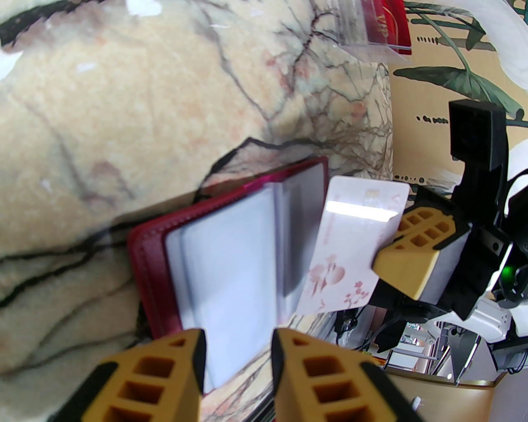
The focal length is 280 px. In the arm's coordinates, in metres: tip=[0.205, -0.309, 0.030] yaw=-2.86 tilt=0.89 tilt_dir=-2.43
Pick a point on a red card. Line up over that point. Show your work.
Red card: at (383, 25)
Spot straight below the gripper: (194, 314)
Error right in the image: about 0.210 m
Error up in the image: about 0.213 m
Image right, in the arm's axes = (cos(yaw), sin(yaw)) = (cos(-2.86), sin(-2.86)) = (-0.961, -0.278)
Image up, in the arm's axes = (-sin(yaw), cos(yaw)) = (0.278, -0.961)
Move = error right * image right + error up * image up = 0.210 * (-0.961, -0.278) + 0.213 * (0.278, -0.961) = (-0.143, -0.263) m
Target = tip + move = (0.205, -0.309) + (-0.143, -0.263) = (0.062, -0.572) m
Length of the move = sqrt((-0.143)^2 + (-0.263)^2) = 0.299 m
Lined up to begin with (within 0.02 m)? 0.299 >= 0.02, so no
